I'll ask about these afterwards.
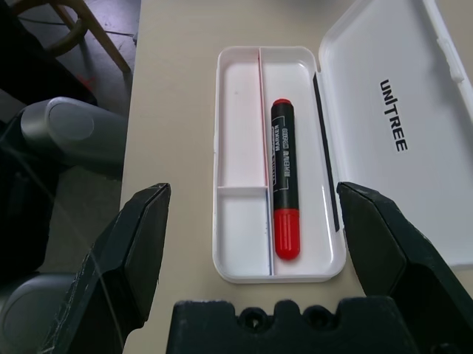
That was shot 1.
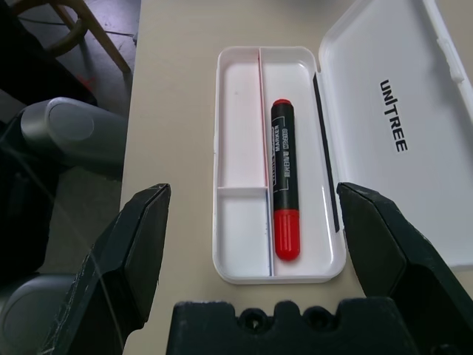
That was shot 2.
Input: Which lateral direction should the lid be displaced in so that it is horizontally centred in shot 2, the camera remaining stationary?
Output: left
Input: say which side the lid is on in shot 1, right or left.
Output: right
